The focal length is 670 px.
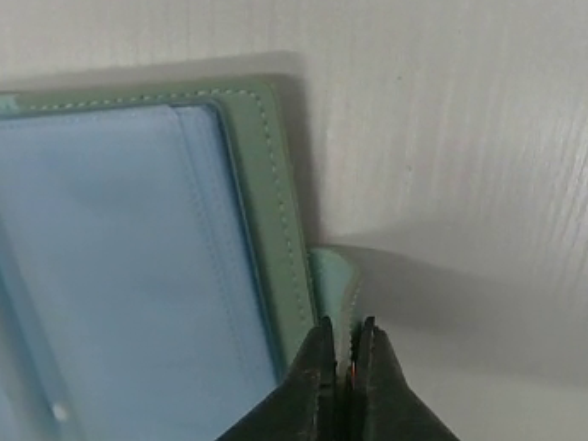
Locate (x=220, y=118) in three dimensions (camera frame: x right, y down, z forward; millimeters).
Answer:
(-15, -21, 143)

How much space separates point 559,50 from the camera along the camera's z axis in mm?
131

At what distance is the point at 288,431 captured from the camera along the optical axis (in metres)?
0.09

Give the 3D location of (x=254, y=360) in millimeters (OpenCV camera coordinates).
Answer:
(-9, 34, 164)

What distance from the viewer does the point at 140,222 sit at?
0.15m

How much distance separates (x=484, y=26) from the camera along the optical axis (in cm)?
13.3

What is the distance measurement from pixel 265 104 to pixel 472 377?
0.273 ft

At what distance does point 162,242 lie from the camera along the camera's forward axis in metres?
0.16

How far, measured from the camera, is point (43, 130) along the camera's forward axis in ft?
0.51

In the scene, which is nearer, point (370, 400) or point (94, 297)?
point (370, 400)

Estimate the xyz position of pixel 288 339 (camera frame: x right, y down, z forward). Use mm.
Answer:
(-1, 29, 162)

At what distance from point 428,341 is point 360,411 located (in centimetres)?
7.0

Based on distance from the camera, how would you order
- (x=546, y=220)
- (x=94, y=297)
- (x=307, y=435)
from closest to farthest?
(x=307, y=435), (x=546, y=220), (x=94, y=297)

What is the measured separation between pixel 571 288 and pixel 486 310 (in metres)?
0.02

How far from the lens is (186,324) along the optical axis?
164mm

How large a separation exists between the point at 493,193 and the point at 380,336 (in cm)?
4.0

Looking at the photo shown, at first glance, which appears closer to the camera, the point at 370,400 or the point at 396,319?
the point at 370,400

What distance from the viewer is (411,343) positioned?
0.16 m

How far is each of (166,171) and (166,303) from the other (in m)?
0.03

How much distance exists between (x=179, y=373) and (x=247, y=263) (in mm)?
38

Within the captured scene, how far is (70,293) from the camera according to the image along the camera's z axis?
6.66 inches

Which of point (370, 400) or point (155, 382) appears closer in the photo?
point (370, 400)

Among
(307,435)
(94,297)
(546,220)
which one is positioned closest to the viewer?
(307,435)
